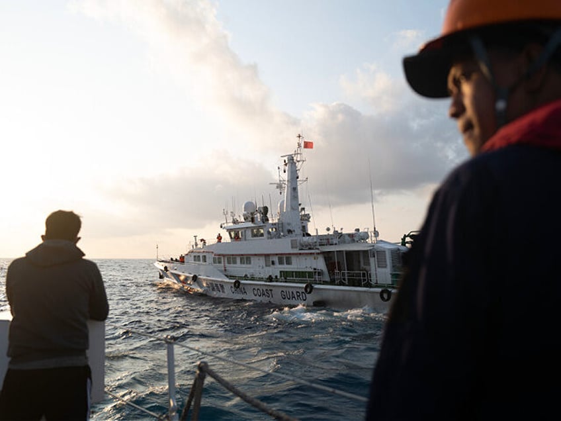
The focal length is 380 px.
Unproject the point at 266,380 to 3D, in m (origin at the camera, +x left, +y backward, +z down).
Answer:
(0.35, -9.78, 4.40)

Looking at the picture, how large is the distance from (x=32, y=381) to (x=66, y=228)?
1.05m

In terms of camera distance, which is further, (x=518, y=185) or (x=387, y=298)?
(x=387, y=298)

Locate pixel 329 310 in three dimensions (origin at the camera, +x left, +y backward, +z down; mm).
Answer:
(-2563, -19594, 5177)

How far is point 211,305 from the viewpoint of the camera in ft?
78.4

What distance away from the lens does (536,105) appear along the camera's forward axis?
99 centimetres

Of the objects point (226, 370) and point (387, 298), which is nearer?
point (226, 370)

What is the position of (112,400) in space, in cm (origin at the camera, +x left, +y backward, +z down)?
(378, -846, 427)

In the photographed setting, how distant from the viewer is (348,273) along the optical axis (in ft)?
72.8

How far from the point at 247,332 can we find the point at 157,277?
49579 mm

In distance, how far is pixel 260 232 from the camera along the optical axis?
25906 mm

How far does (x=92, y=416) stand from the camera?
737 cm

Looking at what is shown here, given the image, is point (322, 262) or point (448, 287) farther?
point (322, 262)

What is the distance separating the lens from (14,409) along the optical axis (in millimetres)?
2502

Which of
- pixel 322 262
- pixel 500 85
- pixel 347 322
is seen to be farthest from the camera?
pixel 322 262

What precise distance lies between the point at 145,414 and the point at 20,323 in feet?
19.9

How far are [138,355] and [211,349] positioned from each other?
242 centimetres

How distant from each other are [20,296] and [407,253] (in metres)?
2.70

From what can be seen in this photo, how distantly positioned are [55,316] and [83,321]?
19 cm

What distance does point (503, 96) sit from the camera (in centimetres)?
99

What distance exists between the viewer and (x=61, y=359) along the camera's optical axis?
2607 mm

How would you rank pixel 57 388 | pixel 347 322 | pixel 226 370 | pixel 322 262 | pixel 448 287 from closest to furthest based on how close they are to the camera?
pixel 448 287, pixel 57 388, pixel 226 370, pixel 347 322, pixel 322 262

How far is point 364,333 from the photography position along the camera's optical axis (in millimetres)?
14617
